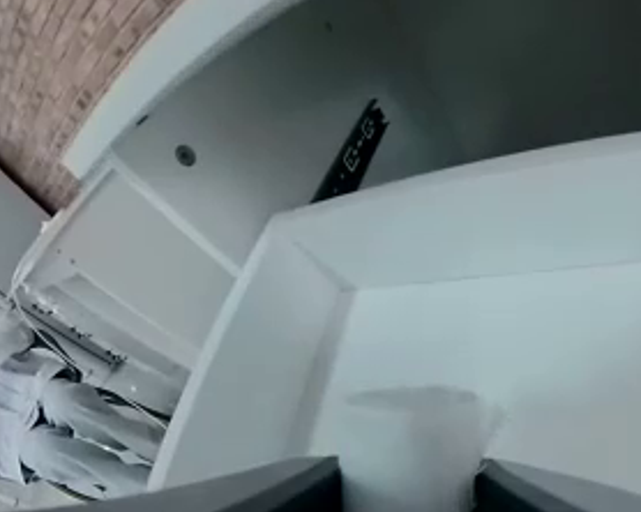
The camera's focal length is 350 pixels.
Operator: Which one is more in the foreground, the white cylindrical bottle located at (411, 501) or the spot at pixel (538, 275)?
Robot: The white cylindrical bottle located at (411, 501)
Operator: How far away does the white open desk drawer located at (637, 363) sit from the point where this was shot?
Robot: Around 11.5 centimeters
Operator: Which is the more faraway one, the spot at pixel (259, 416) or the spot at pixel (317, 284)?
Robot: The spot at pixel (317, 284)
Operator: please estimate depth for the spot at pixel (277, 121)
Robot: Around 29.1 centimeters
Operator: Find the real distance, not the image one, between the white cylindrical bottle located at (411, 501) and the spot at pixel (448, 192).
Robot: Around 13.5 centimeters
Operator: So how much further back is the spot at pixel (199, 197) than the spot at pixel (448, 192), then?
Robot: Around 7.0 centimeters
